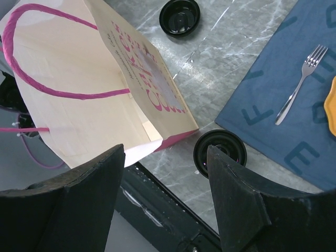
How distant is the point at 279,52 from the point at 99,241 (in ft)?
1.454

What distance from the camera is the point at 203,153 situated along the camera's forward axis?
13.62 inches

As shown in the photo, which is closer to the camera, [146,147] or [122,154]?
[122,154]

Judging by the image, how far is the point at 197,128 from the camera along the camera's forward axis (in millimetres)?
430

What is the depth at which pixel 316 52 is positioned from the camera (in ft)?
1.289

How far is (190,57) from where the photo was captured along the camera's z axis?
1.499 ft

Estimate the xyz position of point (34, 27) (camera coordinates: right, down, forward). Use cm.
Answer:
(-17.8, -12.6, 26.3)

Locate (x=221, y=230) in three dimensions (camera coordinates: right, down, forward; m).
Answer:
(0.025, 0.054, 0.105)

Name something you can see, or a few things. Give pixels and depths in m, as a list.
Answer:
- paper bag (79, 121): 0.293 m
- takeout coffee (231, 145): 0.336 m

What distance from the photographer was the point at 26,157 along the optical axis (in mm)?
556

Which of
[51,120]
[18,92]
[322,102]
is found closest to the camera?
[51,120]

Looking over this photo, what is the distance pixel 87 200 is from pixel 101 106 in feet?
0.977

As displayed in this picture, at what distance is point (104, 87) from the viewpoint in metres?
0.409

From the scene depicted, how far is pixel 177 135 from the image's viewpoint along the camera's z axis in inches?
10.16

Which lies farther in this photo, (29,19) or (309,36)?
(309,36)

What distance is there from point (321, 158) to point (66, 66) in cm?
48.6

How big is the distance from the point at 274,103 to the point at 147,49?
271 millimetres

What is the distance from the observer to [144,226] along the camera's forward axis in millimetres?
476
